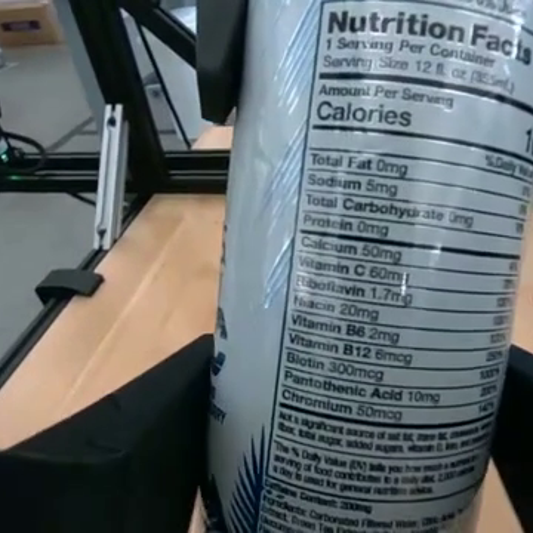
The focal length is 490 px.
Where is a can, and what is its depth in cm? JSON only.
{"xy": [394, 104], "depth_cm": 6.7}
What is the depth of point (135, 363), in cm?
36.5
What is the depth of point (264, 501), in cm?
7.6
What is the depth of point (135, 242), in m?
0.493
